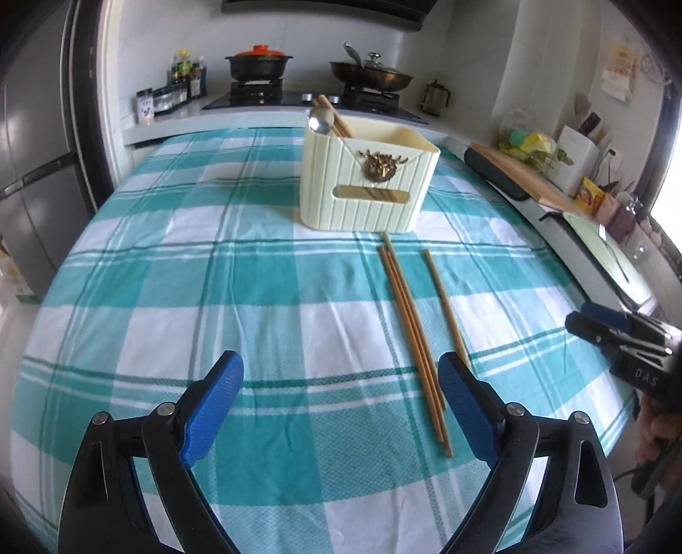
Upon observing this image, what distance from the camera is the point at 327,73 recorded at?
36.85 inches

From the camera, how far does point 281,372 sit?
0.196 metres

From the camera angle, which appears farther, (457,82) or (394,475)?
(457,82)

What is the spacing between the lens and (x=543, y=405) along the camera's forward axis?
0.193 metres

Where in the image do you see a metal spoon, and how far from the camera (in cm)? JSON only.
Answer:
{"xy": [320, 119], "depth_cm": 30.5}

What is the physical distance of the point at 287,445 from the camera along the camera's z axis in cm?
15.7

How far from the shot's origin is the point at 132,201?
32.9 cm

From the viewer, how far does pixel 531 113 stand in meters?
0.658

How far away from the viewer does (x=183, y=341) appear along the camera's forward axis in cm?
19.7

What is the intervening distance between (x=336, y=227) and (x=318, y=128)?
142 mm

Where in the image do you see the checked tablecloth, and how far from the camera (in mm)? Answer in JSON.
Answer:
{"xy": [213, 298], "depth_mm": 234}

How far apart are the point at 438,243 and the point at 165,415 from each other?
0.361 metres

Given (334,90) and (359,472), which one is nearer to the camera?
(359,472)

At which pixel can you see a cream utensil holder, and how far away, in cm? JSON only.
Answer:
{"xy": [368, 178], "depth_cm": 28.0}

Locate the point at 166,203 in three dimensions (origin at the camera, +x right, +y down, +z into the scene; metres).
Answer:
(-0.267, -0.123, 0.332)

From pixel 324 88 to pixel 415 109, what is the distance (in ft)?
1.537

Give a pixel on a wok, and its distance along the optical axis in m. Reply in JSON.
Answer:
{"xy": [371, 76], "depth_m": 0.682}

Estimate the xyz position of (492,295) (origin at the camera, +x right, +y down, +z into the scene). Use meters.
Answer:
(0.196, 0.017, 0.296)

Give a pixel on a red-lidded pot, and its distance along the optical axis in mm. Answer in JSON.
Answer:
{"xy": [258, 63], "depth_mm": 619}

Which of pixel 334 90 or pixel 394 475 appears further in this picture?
pixel 334 90

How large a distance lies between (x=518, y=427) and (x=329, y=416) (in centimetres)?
14.6

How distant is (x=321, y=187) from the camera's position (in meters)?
0.285
